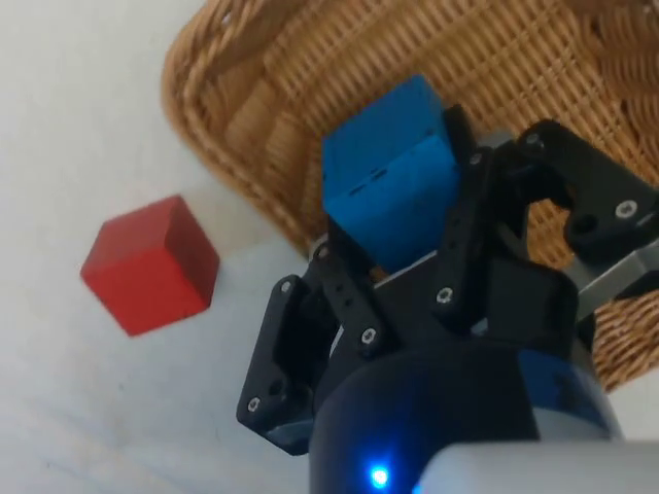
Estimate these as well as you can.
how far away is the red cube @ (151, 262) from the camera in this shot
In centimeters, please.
31.6 cm
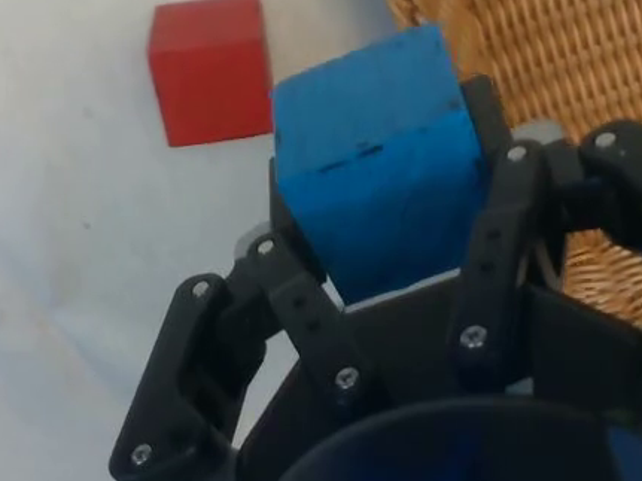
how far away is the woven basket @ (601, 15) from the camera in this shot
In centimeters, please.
41.8 cm
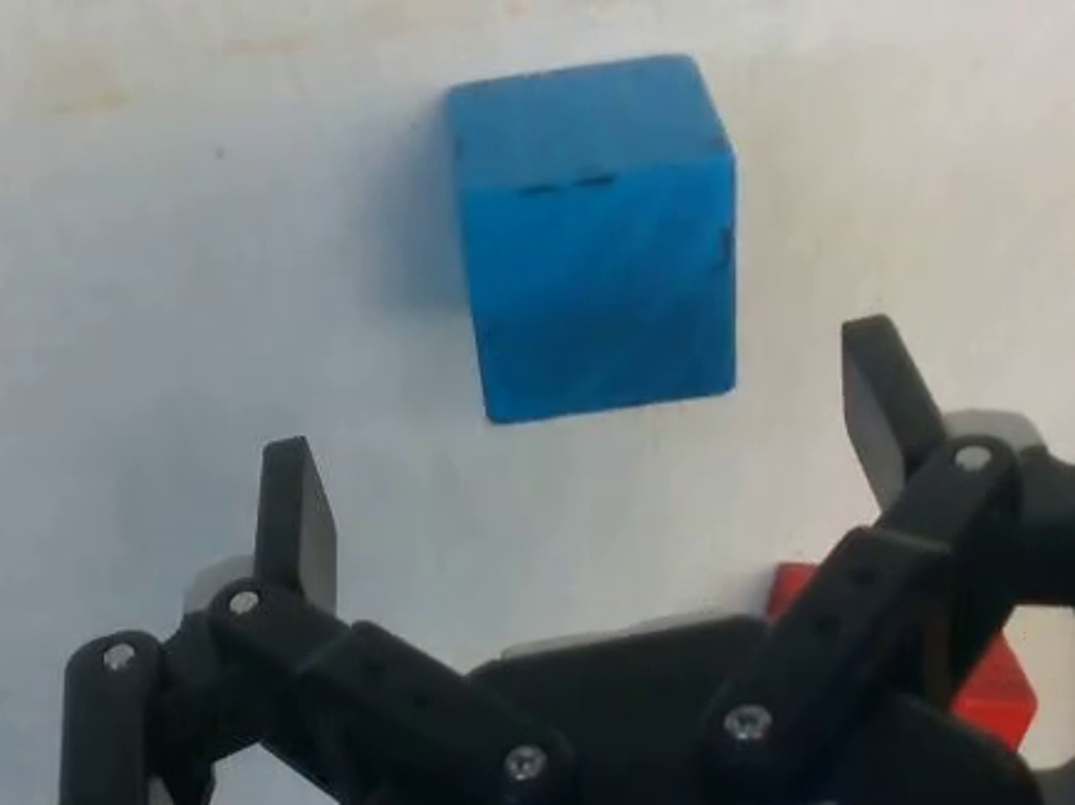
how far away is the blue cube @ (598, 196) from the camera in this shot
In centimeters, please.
26.1 cm
